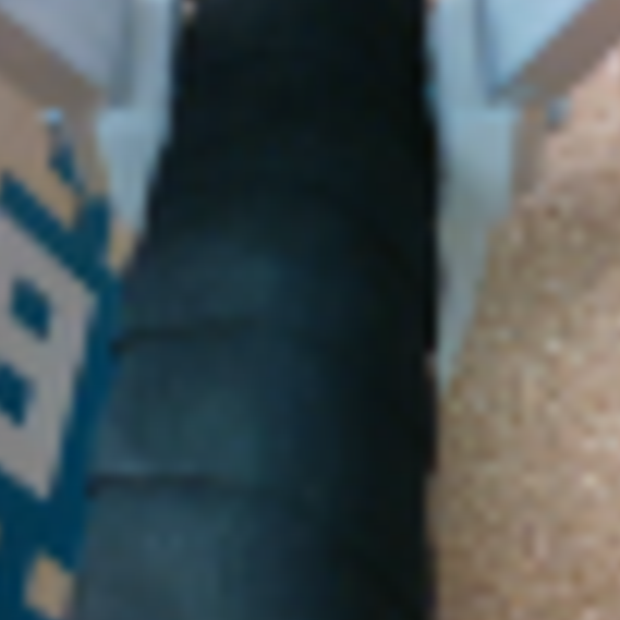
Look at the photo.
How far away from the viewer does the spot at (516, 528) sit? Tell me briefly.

Approximately 28.3 centimeters.

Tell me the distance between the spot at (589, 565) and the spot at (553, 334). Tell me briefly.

It's about 6.4 centimeters.

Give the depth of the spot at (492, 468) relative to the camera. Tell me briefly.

Maybe 29.6 centimeters.

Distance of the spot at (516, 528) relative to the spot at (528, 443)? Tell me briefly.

Estimated: 2.2 centimeters.

